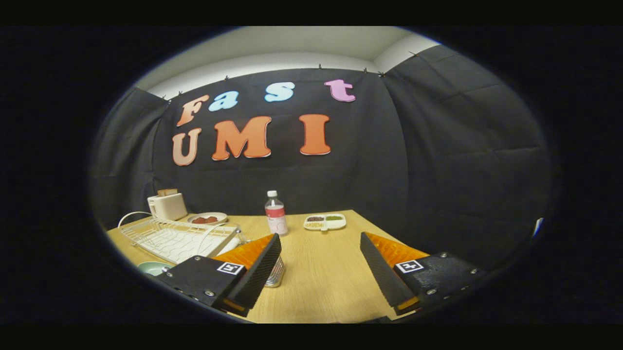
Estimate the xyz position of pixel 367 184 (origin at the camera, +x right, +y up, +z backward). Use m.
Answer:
(0.280, -0.021, -0.809)

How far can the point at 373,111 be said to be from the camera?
0.759m

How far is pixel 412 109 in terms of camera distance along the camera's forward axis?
62.6 centimetres

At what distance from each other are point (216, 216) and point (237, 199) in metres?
0.160

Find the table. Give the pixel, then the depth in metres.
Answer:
(320, 272), 0.276 metres

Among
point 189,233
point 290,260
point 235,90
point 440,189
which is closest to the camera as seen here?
point 290,260

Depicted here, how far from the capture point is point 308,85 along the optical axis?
75.4 cm

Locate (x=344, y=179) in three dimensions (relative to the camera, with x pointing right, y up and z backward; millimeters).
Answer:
(151, 14, -800)

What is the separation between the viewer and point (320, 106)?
30.17 inches

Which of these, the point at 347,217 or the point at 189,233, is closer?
the point at 189,233

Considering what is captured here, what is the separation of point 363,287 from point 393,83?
106.8 centimetres

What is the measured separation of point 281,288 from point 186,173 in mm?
929

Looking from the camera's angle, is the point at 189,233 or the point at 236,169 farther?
the point at 236,169

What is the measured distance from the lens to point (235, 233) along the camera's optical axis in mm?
351

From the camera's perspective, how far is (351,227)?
54.7cm

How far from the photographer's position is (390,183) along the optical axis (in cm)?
77.8

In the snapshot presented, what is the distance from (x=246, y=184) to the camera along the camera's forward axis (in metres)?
0.770

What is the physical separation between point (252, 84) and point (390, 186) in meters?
1.045
